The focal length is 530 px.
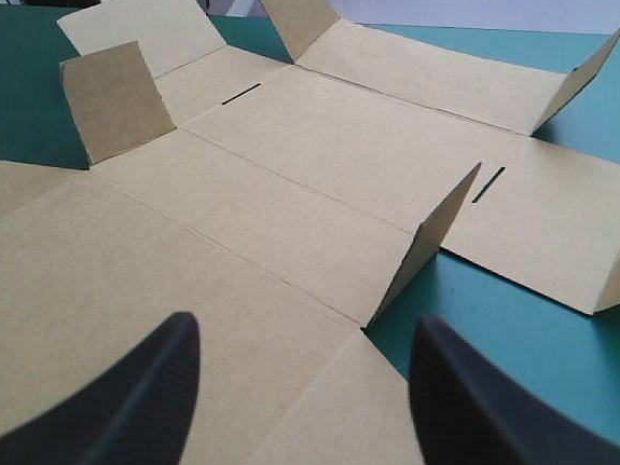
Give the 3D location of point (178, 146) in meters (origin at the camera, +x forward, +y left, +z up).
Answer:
(0.476, 0.119, 0.078)

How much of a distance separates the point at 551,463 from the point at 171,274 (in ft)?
1.031

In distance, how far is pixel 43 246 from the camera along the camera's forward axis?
37.7 cm

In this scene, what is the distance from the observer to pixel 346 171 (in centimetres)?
45.3

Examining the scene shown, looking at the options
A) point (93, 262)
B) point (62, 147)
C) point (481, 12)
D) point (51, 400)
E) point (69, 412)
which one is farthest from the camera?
point (481, 12)

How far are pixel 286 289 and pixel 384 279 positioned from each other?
0.066 metres

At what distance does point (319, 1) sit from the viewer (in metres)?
0.653

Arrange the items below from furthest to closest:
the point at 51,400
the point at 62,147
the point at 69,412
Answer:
1. the point at 62,147
2. the point at 51,400
3. the point at 69,412

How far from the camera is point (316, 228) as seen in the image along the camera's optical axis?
397mm

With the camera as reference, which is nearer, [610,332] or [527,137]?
[610,332]

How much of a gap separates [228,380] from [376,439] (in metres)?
0.085

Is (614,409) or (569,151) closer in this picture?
(614,409)

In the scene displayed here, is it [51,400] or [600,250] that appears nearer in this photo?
[51,400]

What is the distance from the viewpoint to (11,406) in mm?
285

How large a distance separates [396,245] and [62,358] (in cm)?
22.6

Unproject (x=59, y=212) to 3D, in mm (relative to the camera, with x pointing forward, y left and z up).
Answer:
(406, 192, 16)

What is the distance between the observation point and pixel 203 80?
57.3 cm

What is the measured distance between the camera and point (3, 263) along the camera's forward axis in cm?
36.4

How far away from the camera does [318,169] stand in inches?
17.87

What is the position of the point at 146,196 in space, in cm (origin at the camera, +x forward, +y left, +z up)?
(42.1, 13.1, 2.8)

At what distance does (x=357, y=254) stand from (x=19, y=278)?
22.7 centimetres

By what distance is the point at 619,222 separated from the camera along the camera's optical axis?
40.7 cm

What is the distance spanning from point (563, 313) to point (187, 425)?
0.958ft
